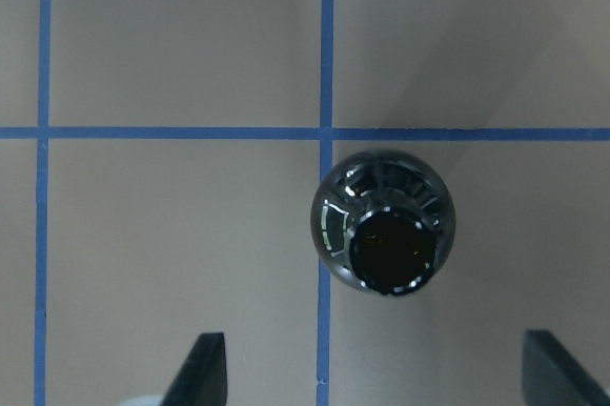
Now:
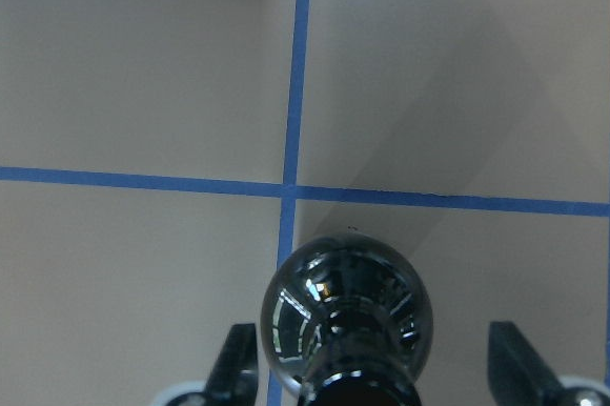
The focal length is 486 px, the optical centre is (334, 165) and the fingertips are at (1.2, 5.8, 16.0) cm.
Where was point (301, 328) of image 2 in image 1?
[343, 223]
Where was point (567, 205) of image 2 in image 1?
[585, 132]
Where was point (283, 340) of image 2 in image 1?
[332, 239]
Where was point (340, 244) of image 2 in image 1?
[373, 156]
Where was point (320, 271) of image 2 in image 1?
[356, 177]
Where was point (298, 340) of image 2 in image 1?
[343, 234]
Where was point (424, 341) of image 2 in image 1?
[446, 237]
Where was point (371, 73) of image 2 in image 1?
[396, 20]
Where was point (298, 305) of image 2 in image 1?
[339, 208]
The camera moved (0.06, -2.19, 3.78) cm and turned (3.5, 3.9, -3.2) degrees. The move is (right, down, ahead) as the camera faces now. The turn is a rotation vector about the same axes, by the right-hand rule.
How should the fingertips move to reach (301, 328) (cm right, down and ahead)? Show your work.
Match in image 1: (343, 223)
Lens distortion: small
Corrected for the turn = (343, 223) rotated by (-3.5, -3.9, 3.2) degrees = (306, 253)
Parallax in y = 253 − 328 = -75 px
Pixels from centre = 253 − 165 = 88 px
Depth = (focal length × move down − pixels from centre × move ahead) ÷ parallax = (486 × (-2.19) − 88 × 3.78) ÷ (-75) = (-1064.34 − 332.64) ÷ (-75) = -1396.98 ÷ (-75) = 18.6 cm
Right of the camera = (x − centre x) × depth ÷ focal length = (301 − 334) × 18.6 ÷ 486 = -1.3 cm
Down from the camera = (y − centre y) × depth ÷ focal length = (328 − 165) × 18.6 ÷ 486 = 6.2 cm
Offset = (right, down, depth) − fingertips = (-1.3, 6.2, 18.6) − (1.2, 5.8, 16.0) = (-2.5, 0.4, 2.6) cm
Between the fingers? no
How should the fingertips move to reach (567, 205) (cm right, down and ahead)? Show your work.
Match in image 1: (585, 132)
Lens distortion: small
Corrected for the turn = (585, 132) rotated by (-3.5, -3.9, 3.2) degrees = (545, 175)
Parallax in y = 175 − 205 = -30 px
Pixels from centre = 175 − 165 = 10 px
Depth = (focal length × move down − pixels from centre × move ahead) ÷ parallax = (486 × (-2.19) − 10 × 3.78) ÷ (-30) = (-1064.34 − 37.8) ÷ (-30) = -1102.14 ÷ (-30) = 36.7 cm
Right of the camera = (x − centre x) × depth ÷ focal length = (567 − 334) × 36.7 ÷ 486 = 17.6 cm
Down from the camera = (y − centre y) × depth ÷ focal length = (205 − 165) × 36.7 ÷ 486 = 3.0 cm
Offset = (right, down, depth) − fingertips = (17.6, 3.0, 36.7) − (1.2, 5.8, 16.0) = (16.4, -2.8, 20.7) cm
Between the fingers? no
